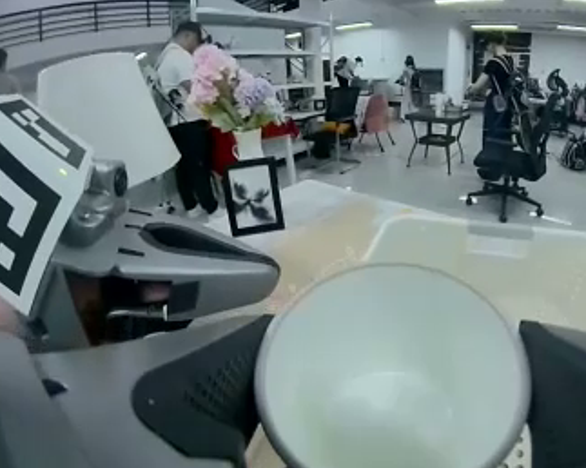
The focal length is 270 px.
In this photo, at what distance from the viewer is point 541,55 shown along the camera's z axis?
3.087 metres

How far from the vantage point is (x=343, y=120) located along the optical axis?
298.0cm

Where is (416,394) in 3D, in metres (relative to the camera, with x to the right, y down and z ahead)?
(0.033, 0.049, 0.072)

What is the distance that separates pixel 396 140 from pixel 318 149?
138.0 cm

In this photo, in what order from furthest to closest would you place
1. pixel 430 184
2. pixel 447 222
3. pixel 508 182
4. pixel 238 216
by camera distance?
pixel 430 184
pixel 508 182
pixel 238 216
pixel 447 222

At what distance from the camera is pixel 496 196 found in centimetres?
197.1

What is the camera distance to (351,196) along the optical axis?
0.681 metres

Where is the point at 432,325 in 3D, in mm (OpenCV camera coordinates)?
(41, 30, 77)

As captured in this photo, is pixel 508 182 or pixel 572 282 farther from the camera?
pixel 508 182

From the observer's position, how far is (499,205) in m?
1.843

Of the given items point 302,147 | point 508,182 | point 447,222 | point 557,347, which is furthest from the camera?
point 302,147

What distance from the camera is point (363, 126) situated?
128.99 inches

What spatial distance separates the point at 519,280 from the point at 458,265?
0.247 ft

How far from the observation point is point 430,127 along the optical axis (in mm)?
2804

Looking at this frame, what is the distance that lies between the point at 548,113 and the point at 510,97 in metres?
0.614

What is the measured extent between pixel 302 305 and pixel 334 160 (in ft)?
11.732

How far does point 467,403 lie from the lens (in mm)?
61

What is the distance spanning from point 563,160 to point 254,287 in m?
4.004

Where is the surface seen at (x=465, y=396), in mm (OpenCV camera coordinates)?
(44, 48, 62)

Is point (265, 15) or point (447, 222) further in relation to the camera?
point (265, 15)

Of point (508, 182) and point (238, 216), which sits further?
point (508, 182)

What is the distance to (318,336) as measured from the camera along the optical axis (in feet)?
0.279
